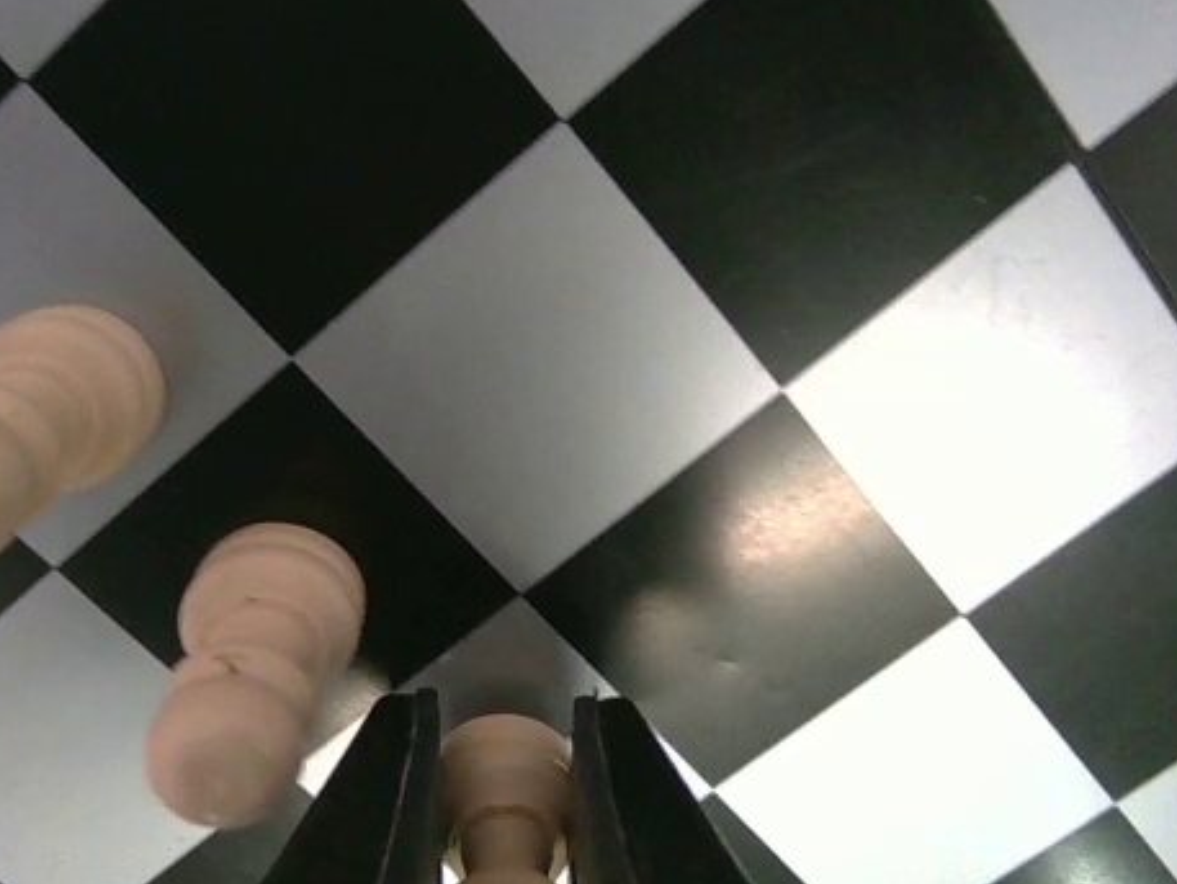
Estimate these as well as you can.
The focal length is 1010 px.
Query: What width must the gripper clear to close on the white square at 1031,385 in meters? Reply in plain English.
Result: roughly 0.031 m
